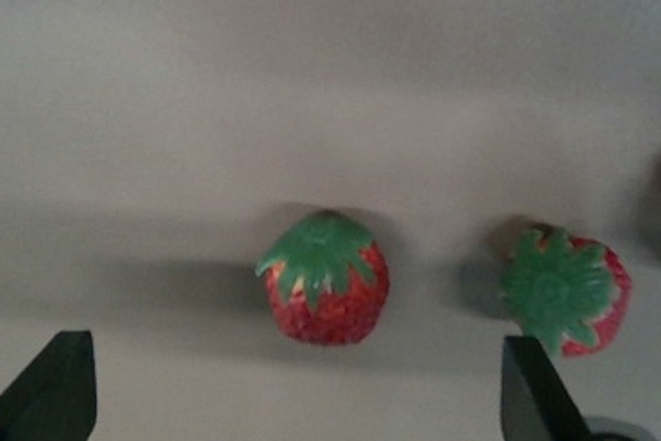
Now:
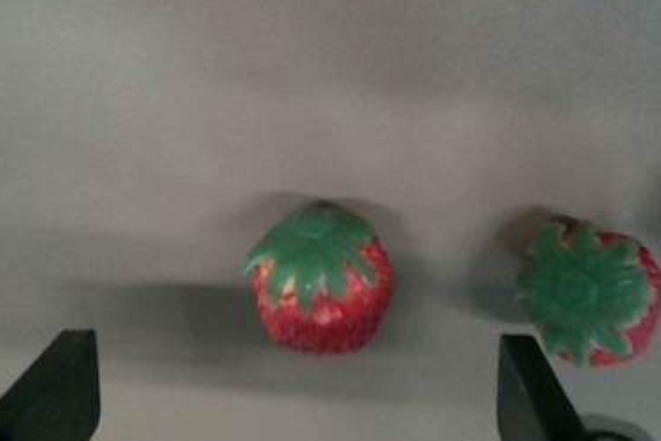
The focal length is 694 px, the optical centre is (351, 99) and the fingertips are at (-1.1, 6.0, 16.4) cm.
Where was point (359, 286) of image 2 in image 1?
[360, 286]
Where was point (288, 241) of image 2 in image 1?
[297, 246]
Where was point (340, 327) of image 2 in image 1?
[343, 322]
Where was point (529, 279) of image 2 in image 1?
[510, 279]
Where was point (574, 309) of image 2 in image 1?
[548, 306]
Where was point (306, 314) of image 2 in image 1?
[313, 310]
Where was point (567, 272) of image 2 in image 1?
[543, 273]
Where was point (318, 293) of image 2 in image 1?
[324, 292]
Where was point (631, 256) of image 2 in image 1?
[599, 259]
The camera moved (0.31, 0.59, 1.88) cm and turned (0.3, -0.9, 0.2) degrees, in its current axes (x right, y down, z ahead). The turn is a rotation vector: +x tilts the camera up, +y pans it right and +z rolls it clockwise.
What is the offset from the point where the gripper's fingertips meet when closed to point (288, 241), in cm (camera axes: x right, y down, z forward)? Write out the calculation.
Same point in image 1: (297, 246)
Lens distortion: small
With the camera's turn undone = (297, 246) rotated by (-0.3, 0.9, -0.2) degrees = (308, 250)
Disparity in x = 308 − 288 = 20 px
Pixels from centre = 308 − 351 = -43 px
Depth = (focal length × move right − pixels from centre × move ahead) / disparity = (694 × 0.31 − (-43) × 1.88) / 20 = (215.14 − (-80.84)) / 20 = 295.98 / 20 = 14.8 cm
Right of the camera = (x − centre x) × depth / focal length = (288 − 351) × 14.8 / 694 = -1.3 cm
Down from the camera = (y − centre y) × depth / focal length = (241 − 99) × 14.8 / 694 = 3.0 cm
Offset = (right, down, depth) − fingertips = (-1.3, 3.0, 14.8) − (-1.1, 6.0, 16.4) = (-0.2, -3.0, -1.6) cm
If I closed now, would that point be between the fingertips? no
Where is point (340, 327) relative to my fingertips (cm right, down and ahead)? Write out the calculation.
Same point in image 1: (343, 322)
Lens distortion: small
With the camera's turn undone = (343, 322) rotated by (-0.3, 0.9, -0.2) degrees = (355, 326)
Disparity in x = 355 − 340 = 15 px
Pixels from centre = 355 − 351 = 4 px
Depth = (focal length × move right − pixels from centre × move ahead) / disparity = (694 × 0.31 − 4 × 1.88) / 15 = (215.14 − 7.52) / 15 = 207.62 / 15 = 13.8 cm
Right of the camera = (x − centre x) × depth / focal length = (340 − 351) × 13.8 / 694 = -0.2 cm
Down from the camera = (y − centre y) × depth / focal length = (327 − 99) × 13.8 / 694 = 4.5 cm
Offset = (right, down, depth) − fingertips = (-0.2, 4.5, 13.8) − (-1.1, 6.0, 16.4) = (0.9, -1.5, -2.6) cm
If I closed now, would that point be between the fingertips? maybe
